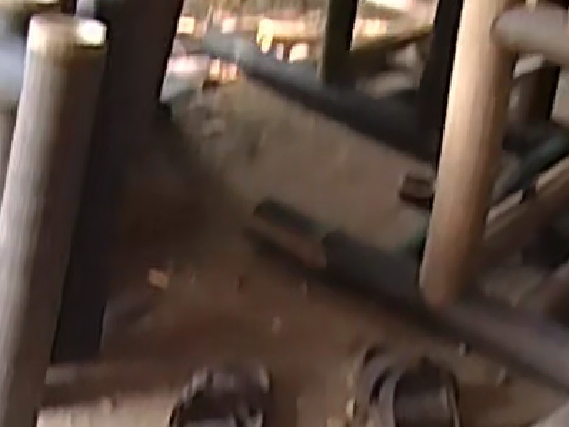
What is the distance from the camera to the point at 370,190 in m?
1.652

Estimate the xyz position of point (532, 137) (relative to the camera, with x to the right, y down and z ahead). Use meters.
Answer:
(0.442, -0.136, 1.780)

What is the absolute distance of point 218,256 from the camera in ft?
4.828

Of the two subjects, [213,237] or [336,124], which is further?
[336,124]

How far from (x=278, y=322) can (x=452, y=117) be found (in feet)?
1.202

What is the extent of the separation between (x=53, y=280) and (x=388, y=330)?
1.716 feet

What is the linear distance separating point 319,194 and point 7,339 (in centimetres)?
74.5

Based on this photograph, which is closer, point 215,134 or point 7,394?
point 7,394

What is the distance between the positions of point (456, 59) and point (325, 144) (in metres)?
0.596

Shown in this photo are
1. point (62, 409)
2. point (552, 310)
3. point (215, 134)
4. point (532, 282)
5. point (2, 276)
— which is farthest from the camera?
point (215, 134)

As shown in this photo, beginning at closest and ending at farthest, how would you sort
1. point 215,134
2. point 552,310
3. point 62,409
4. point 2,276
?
point 2,276 → point 62,409 → point 552,310 → point 215,134

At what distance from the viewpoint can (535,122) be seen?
5.869 ft

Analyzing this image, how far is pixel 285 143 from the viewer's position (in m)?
1.760

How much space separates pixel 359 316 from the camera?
4.515ft

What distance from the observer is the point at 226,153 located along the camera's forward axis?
1693 millimetres

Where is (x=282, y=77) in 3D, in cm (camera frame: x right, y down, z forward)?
(-0.4, -26.9, 196.0)

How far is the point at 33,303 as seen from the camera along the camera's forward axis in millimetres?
974

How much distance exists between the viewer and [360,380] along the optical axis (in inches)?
49.17

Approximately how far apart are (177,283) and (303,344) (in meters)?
0.215

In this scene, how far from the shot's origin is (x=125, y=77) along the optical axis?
126.3cm

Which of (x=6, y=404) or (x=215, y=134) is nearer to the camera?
(x=6, y=404)

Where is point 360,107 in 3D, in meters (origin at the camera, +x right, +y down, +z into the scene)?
(0.145, -0.201, 1.882)

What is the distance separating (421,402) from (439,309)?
0.693ft
